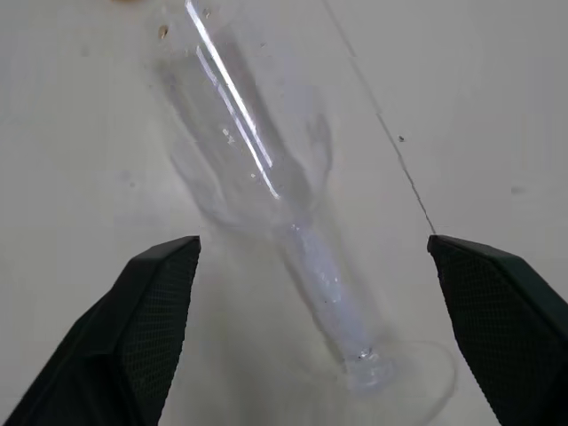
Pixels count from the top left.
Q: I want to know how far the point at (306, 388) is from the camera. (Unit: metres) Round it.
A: Approximately 0.18 m.
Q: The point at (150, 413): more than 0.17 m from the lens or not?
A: No
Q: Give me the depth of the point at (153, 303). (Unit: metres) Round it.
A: It's 0.07 m away.
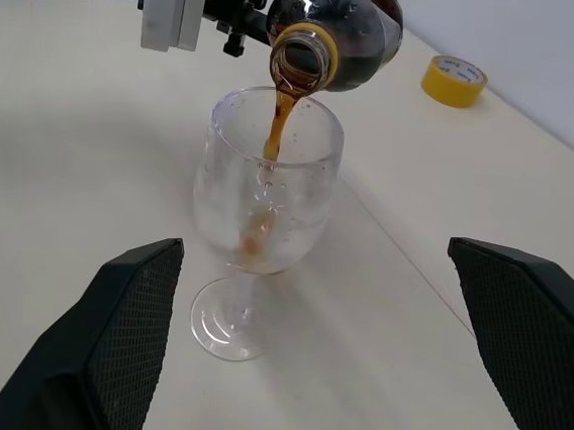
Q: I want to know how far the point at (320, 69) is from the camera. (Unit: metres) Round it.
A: Approximately 0.17 m.
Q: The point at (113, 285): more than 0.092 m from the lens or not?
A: No
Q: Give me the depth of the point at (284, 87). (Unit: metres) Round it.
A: It's 0.18 m away.
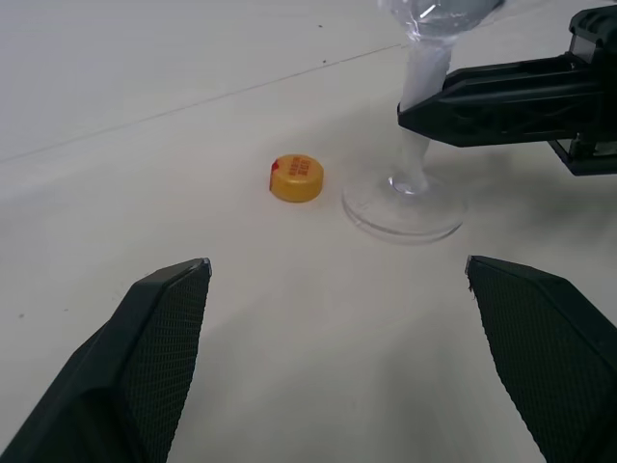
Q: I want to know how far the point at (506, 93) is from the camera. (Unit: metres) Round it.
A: Approximately 0.15 m.
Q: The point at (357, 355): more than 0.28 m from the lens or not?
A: No
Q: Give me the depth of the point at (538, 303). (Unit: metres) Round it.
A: It's 0.07 m away.
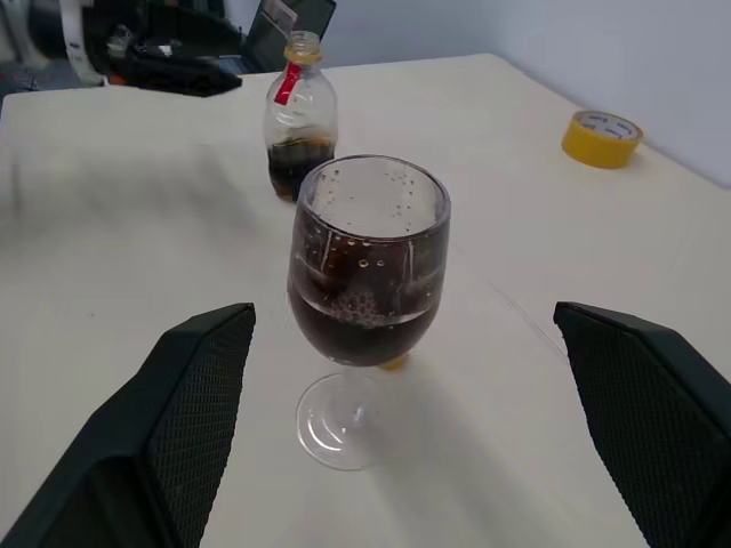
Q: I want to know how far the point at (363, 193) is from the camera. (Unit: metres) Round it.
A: Approximately 0.21 m.
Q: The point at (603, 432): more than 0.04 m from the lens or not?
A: Yes
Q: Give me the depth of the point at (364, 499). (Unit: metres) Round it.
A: It's 0.26 m away.
